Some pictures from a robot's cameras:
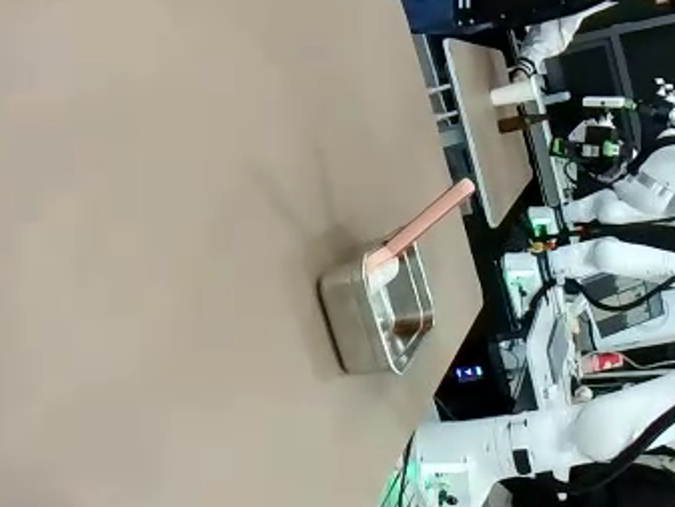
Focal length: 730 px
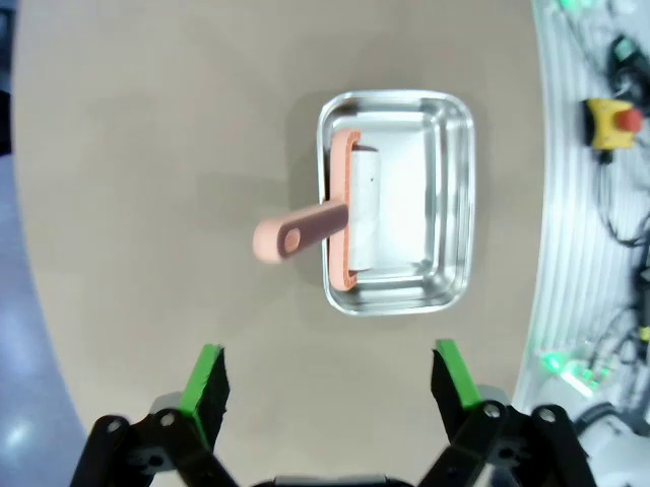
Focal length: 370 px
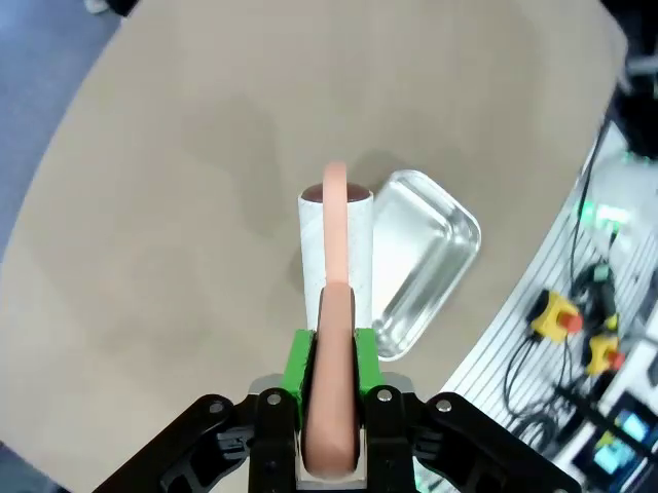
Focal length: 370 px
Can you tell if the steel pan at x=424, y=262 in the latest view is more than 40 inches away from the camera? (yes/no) no
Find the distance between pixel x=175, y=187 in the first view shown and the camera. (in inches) 20.8
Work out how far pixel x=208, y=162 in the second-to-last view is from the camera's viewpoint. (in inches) 12.9
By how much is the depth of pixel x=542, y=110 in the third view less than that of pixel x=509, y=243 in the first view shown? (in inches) 75.7
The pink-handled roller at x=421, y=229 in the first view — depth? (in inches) 28.5
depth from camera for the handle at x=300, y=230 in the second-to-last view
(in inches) 8.1
